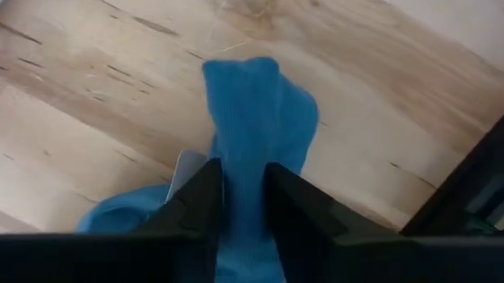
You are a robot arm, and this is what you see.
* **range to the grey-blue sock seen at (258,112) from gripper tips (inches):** 0.9
